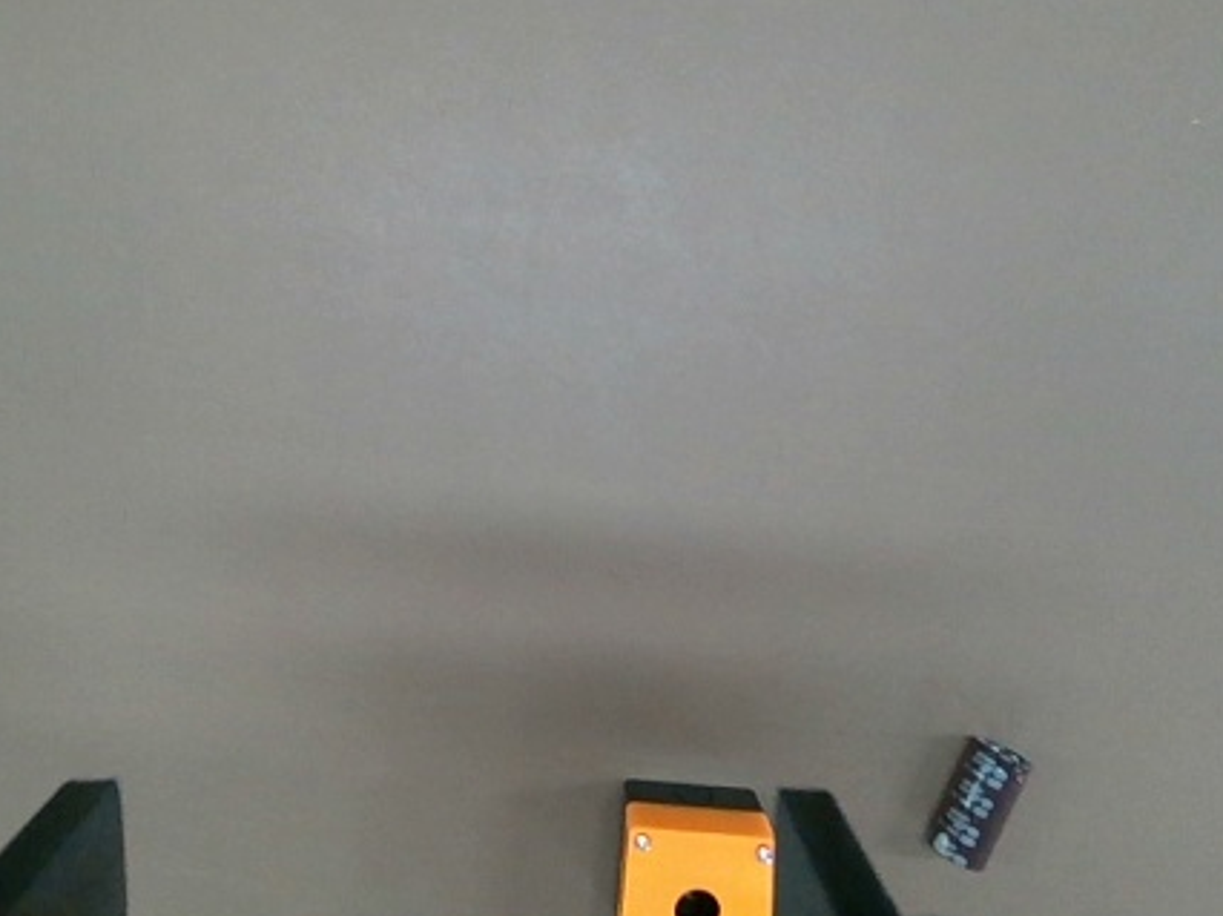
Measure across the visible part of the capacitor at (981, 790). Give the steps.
True size ≈ 6.5 cm
Edges: (949, 859), (1003, 744)
Size in the image = sqrt((1003 - 949)^2 + (859 - 744)^2) = 127 px
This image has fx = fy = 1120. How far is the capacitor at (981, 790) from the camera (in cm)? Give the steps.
Distance from the camera = focal length * true size / size in the image = 1120 * 6.5 / 127 = 57.3 cm
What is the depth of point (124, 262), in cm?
58.8
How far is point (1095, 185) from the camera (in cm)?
56.7
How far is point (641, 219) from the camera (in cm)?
57.7
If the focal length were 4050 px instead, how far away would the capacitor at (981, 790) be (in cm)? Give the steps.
Distance from the camera = focal length * true size / size in the image = 4050 * 6.5 / 127 = 207.3 cm
